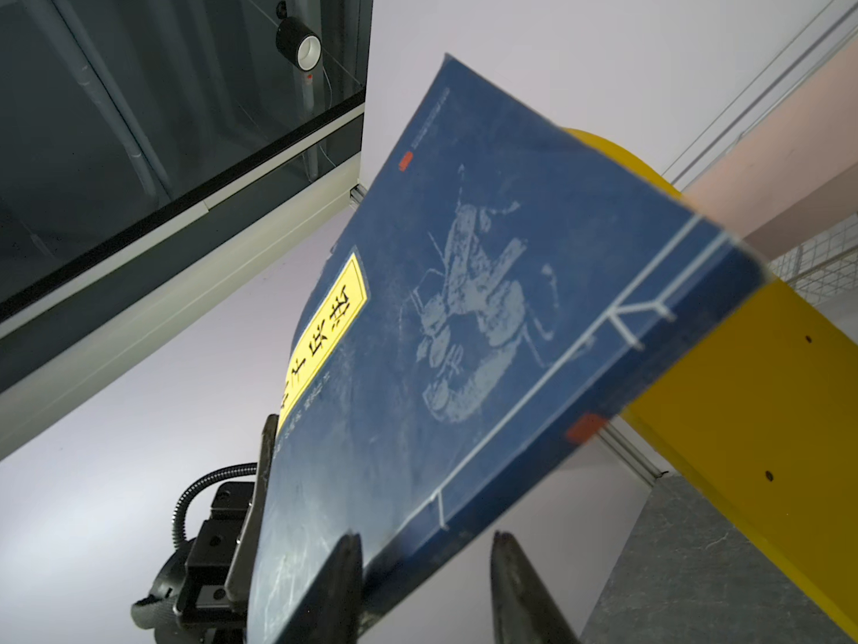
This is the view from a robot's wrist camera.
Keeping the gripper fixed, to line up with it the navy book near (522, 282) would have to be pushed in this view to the left.
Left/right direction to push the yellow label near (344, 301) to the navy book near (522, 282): right.
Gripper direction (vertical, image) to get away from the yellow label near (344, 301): down.
